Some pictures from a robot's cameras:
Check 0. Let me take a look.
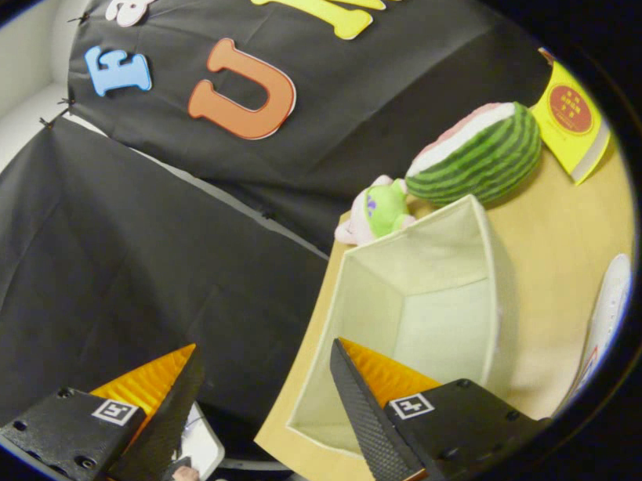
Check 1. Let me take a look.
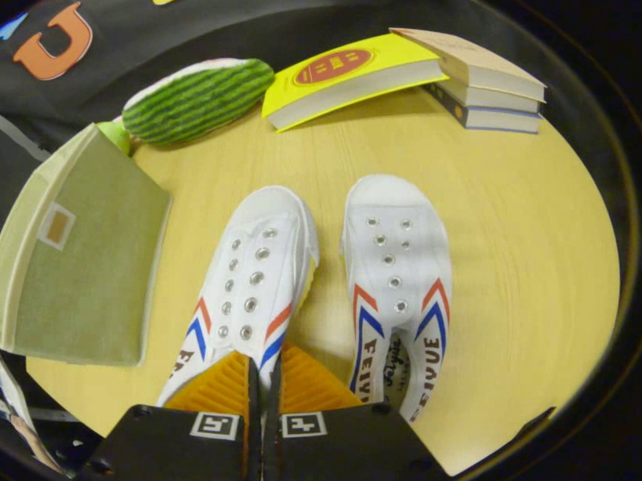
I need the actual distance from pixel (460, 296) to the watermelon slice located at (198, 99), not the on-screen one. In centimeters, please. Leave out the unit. 44.1
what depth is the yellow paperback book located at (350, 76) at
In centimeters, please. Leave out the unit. 26.2
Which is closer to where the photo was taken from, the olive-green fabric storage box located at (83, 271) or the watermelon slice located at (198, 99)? olive-green fabric storage box
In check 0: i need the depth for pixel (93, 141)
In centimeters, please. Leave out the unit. 66.3
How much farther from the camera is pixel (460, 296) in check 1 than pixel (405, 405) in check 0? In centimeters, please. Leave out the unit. 12.7
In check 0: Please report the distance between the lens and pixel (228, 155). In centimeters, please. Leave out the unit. 76.3
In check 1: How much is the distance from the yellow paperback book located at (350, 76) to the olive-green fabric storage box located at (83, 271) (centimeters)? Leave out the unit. 41.0
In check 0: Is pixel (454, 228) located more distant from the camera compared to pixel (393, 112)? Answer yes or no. no
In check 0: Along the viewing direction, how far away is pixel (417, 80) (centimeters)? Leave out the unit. 44.1
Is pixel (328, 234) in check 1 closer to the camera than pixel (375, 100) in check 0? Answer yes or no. yes
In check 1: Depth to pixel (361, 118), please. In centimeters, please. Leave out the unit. 33.7
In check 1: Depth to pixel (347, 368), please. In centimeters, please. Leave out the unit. 18.3
